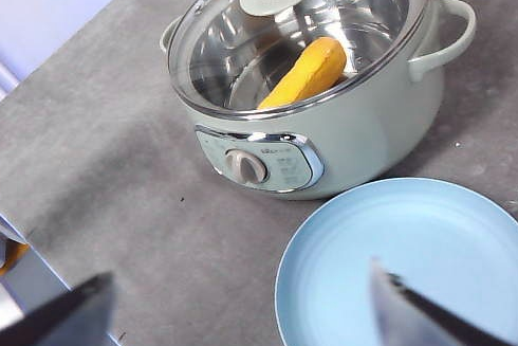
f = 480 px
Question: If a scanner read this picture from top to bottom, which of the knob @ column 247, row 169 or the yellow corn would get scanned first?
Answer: the yellow corn

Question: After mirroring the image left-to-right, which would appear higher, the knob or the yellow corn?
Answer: the yellow corn

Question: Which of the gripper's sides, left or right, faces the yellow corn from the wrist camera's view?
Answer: right

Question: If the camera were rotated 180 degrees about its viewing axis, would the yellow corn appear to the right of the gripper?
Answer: no

